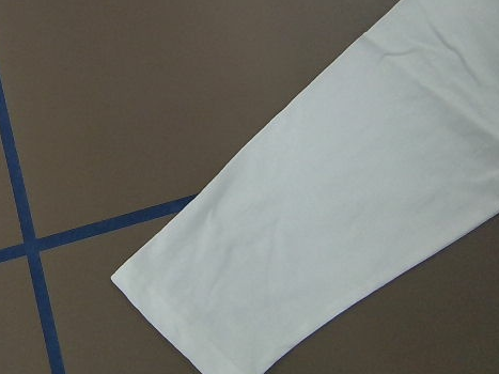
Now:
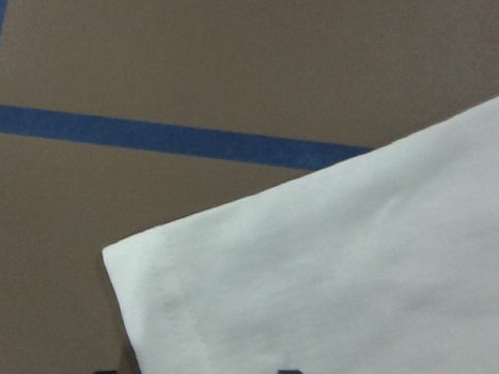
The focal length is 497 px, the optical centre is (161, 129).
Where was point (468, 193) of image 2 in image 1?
[237, 198]
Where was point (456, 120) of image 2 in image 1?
[224, 170]
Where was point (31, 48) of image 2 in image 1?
[46, 208]
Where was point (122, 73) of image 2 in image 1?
[88, 203]
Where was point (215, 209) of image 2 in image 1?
[147, 243]
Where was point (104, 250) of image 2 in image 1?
[111, 277]
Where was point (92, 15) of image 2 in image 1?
[65, 183]
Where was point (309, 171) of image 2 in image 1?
[177, 213]
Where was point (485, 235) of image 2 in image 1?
[248, 211]
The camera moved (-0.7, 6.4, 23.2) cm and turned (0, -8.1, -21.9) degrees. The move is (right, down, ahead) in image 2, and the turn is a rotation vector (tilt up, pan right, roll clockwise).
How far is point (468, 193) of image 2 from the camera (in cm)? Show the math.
Match in image 1: (237, 198)
Lens distortion: small
With the camera's turn undone = (237, 198) rotated by (0, 8.1, 21.9) degrees = (277, 237)
Shift in x = 277 - 468 = -191 px
Pixels from centre = 277 - 161 = 116 px
Depth = (focal length * move right - pixels from centre * move ahead) / shift = (497 * (-0.7) - 116 * 23.2) / (-191) = (-347.9 - 2691.2) / (-191) = -3039.1 / (-191) = 15.9 cm
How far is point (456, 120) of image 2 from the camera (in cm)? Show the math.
Match in image 1: (224, 170)
Lens distortion: small
With the camera's turn undone = (224, 170) rotated by (0, 8.1, 21.9) degrees = (275, 206)
Shift in x = 275 - 456 = -181 px
Pixels from centre = 275 - 161 = 114 px
Depth = (focal length * move right - pixels from centre * move ahead) / shift = (497 * (-0.7) - 114 * 23.2) / (-181) = (-347.9 - 2644.8) / (-181) = -2992.7 / (-181) = 16.5 cm
